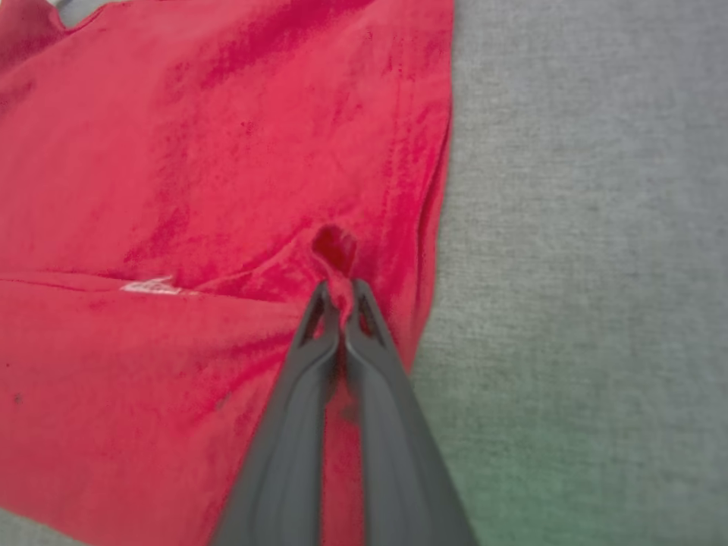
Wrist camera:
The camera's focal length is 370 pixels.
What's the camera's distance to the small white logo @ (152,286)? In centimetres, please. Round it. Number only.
12
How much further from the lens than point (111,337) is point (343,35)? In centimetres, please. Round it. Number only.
3
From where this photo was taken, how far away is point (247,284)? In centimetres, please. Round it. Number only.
12
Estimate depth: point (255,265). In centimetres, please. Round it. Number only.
12
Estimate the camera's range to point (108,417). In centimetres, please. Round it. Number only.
11
